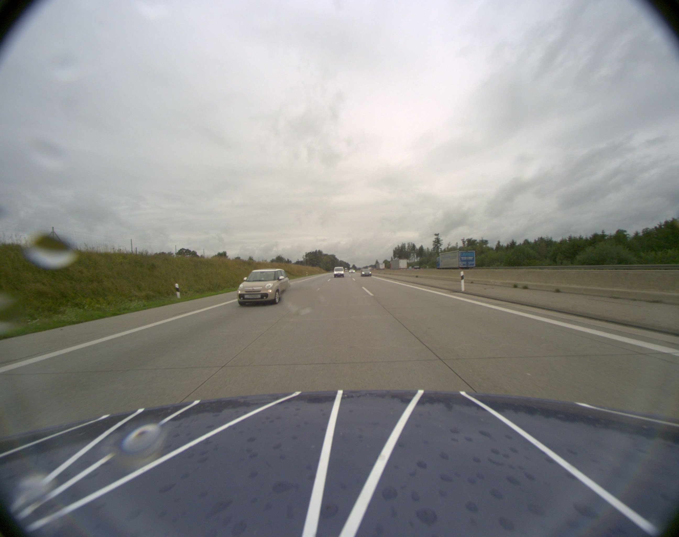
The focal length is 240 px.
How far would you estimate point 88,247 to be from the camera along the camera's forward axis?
15.6m

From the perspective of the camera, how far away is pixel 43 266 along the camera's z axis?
1192 centimetres

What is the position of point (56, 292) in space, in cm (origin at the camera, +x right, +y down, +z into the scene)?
(-1342, 102, 1126)

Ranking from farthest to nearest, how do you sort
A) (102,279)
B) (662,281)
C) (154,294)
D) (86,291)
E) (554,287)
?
(154,294) > (102,279) > (86,291) > (554,287) > (662,281)

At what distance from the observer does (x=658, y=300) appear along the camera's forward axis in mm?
6571

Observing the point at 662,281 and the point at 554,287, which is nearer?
the point at 662,281

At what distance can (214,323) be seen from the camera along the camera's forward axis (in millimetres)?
7915

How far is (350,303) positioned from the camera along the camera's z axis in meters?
11.1

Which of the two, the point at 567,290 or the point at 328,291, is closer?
the point at 567,290

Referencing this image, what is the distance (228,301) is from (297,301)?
410 cm

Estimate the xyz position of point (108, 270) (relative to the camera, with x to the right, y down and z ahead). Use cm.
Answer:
(-1472, -5, 1512)

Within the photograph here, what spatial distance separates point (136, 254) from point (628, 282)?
28344mm

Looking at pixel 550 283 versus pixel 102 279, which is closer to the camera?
pixel 550 283

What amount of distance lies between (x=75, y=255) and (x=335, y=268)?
111ft

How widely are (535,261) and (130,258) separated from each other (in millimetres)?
77312

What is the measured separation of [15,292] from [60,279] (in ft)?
6.86

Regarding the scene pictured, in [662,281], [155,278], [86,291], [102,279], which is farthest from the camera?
[155,278]

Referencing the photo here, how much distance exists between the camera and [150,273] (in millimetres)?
17753

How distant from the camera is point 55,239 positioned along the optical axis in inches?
549

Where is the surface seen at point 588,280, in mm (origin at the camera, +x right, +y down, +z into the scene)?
(8833, 325, 8500)

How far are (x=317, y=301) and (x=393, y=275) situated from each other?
26469 millimetres

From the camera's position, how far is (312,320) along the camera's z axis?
7801 mm

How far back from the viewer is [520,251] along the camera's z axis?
62.8 metres
